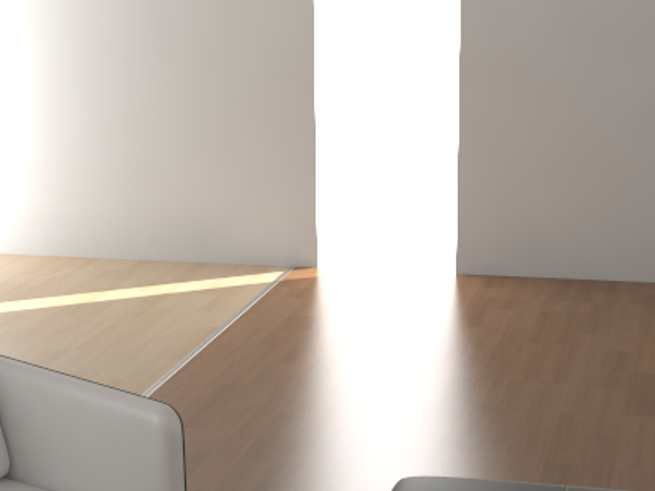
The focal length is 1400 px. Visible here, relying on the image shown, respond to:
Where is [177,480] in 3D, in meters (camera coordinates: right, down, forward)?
(-0.34, 0.53, 3.12)

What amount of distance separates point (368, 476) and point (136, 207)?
10.7ft

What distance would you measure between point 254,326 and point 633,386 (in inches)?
66.2

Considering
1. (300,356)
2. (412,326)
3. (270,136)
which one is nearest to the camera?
(300,356)

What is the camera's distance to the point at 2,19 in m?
7.27

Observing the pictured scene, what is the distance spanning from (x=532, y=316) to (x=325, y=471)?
2.00 m

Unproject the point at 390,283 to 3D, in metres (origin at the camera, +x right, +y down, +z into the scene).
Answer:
(0.30, 0.19, 6.81)

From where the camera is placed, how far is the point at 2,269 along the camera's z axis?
7.22m

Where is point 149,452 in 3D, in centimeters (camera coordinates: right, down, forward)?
(-40, 47, 312)

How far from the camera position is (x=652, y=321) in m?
6.11

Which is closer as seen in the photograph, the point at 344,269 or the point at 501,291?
the point at 501,291

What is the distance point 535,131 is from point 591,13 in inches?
23.0

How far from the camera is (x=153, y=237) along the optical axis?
7.33 meters

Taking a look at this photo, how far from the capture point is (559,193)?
22.2 feet

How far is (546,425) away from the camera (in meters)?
4.86

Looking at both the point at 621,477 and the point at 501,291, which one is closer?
the point at 621,477

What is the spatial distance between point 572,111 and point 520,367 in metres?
1.64

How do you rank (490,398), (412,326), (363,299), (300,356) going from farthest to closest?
(363,299) > (412,326) > (300,356) > (490,398)

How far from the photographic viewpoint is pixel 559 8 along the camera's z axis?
6590mm

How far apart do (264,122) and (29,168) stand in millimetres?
1344

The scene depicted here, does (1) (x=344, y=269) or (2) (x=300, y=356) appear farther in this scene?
(1) (x=344, y=269)

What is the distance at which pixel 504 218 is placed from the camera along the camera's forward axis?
6.86m

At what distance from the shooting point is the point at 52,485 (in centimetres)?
338
